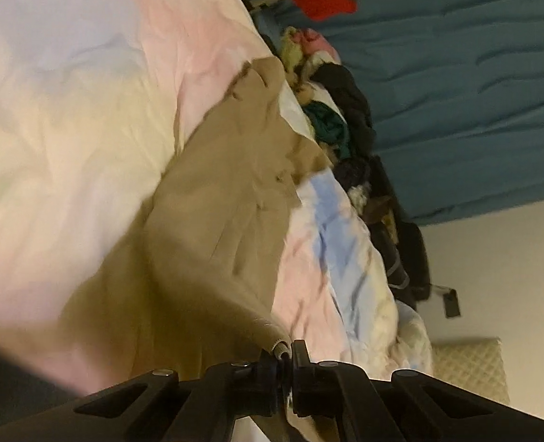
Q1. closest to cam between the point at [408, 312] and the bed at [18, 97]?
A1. The bed at [18, 97]

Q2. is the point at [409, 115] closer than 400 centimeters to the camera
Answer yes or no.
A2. Yes

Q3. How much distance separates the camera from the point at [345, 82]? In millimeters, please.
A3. 1377 millimeters

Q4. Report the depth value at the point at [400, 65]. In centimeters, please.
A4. 167.4 centimeters

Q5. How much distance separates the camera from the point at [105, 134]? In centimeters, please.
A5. 29.8 centimeters

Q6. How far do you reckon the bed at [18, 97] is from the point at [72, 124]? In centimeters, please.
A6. 5.8 centimeters

